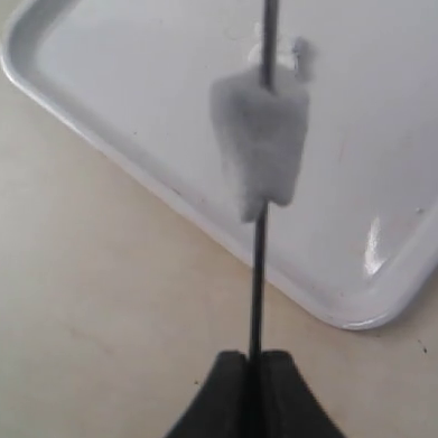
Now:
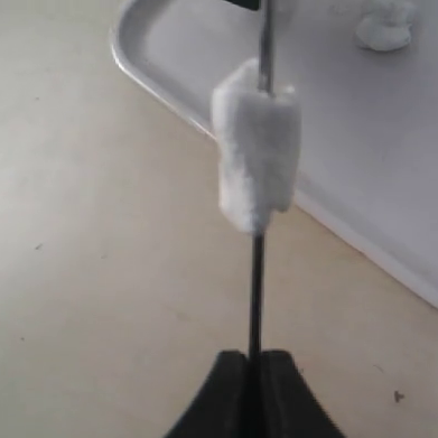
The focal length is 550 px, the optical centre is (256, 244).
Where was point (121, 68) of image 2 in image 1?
[11, 81]
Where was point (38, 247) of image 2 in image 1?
out of view
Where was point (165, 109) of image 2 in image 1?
[58, 123]
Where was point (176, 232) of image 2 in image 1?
[70, 249]
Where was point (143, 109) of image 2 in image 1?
[35, 122]
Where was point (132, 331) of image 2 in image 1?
[24, 350]
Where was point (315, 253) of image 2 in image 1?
[209, 270]
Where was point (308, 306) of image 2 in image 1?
[202, 321]
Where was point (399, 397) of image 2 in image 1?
hidden
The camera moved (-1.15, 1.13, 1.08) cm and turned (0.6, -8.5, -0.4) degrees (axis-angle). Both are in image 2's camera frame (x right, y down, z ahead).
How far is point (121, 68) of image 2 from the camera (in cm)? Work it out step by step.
Match in image 1: (11, 81)
Lens distortion: small
Corrected for the turn = (11, 81) rotated by (-0.6, 8.5, 0.4) degrees = (105, 94)
Parallax in y = 94 - 68 = 26 px
Pixels from centre = 94 - 244 = -150 px
Depth = (focal length · move down - pixels from centre · move ahead) / parallax = (550 · 1.13 - (-150) · 1.08) / 26 = (621.5 - (-162)) / 26 = 783.5 / 26 = 30.1 cm
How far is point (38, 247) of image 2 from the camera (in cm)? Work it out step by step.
Match in image 1: out of view, so can't triangulate
Depth ≈ 30.5 cm
